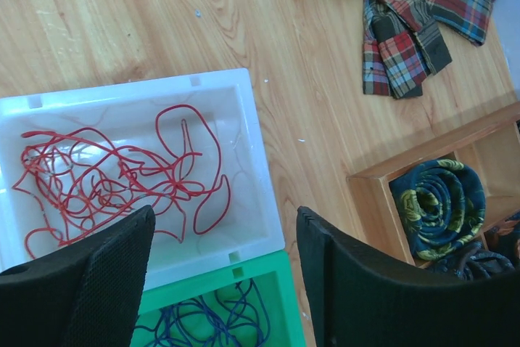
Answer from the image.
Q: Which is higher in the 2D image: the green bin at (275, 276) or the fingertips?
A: the fingertips
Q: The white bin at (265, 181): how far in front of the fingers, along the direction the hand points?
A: roughly 1.8 inches
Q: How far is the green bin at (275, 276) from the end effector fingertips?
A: roughly 3.0 inches
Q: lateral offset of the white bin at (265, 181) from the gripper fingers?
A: right 0.9 inches
